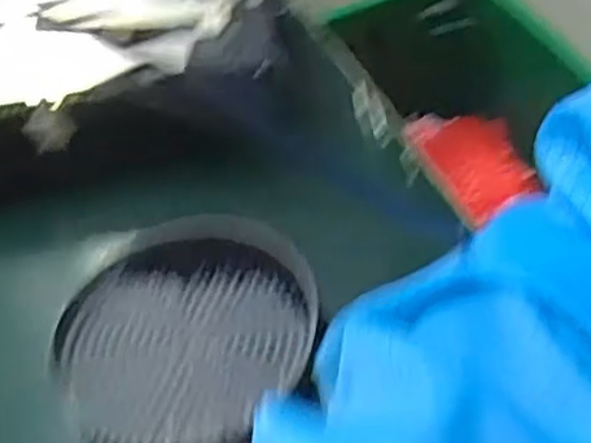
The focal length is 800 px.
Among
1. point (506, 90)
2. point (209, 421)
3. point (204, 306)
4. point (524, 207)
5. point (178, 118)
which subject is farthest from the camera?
point (506, 90)

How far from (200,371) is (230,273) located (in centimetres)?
4.9

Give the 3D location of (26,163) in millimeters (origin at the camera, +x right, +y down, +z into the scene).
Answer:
(-139, -30, 435)

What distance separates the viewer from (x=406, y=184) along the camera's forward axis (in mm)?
423

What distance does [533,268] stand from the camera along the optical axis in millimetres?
271

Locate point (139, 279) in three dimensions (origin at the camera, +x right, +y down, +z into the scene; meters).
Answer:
(-0.074, 0.027, 0.396)

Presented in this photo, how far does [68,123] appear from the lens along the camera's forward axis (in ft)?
1.378

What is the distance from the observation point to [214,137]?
431 mm

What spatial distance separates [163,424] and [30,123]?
0.173 m

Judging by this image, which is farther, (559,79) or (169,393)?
(559,79)

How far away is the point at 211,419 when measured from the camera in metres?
0.347

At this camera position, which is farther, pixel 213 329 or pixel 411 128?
pixel 411 128

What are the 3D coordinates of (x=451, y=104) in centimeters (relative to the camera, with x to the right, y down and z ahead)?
(15.9, -11.9, 80.2)

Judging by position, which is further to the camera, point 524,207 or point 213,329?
point 213,329

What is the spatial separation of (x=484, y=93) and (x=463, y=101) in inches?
0.90

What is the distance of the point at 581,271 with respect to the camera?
27.4 cm

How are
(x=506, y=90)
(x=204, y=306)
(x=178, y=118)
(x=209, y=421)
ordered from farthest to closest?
(x=506, y=90), (x=178, y=118), (x=204, y=306), (x=209, y=421)

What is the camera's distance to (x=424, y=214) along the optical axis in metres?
0.412

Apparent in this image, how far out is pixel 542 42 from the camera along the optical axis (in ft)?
2.539

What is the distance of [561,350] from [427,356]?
4.7 cm

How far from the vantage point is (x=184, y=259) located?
15.64 inches

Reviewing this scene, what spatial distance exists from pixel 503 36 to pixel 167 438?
567mm

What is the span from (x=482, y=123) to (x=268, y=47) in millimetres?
411
